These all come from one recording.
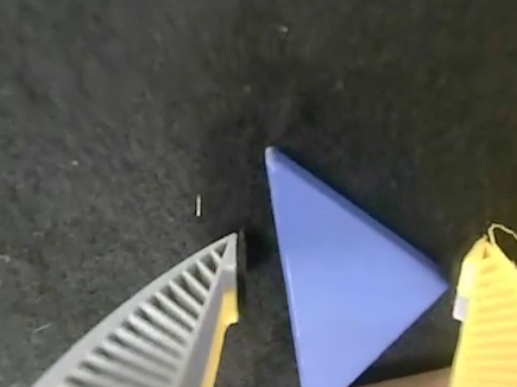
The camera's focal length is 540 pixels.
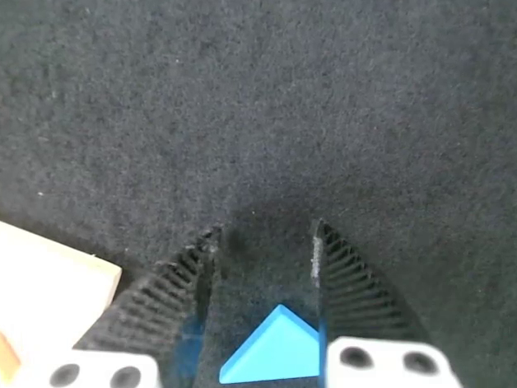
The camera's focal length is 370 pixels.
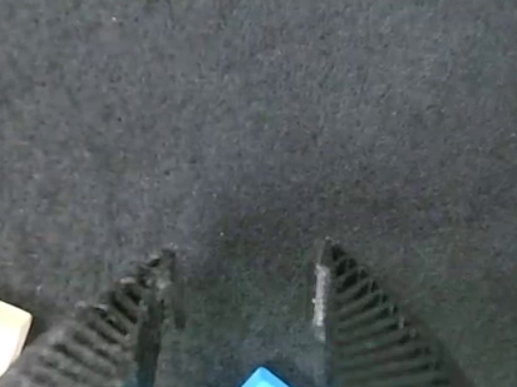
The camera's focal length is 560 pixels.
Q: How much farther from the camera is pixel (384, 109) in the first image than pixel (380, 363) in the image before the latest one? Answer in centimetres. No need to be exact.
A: 4 centimetres.
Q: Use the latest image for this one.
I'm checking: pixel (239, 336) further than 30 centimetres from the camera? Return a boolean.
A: False
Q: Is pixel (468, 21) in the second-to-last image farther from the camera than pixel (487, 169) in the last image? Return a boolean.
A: False
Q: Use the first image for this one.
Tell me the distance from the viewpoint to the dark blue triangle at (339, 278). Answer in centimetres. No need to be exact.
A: ~12 centimetres.
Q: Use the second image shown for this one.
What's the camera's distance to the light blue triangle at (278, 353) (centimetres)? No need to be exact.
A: ~13 centimetres.
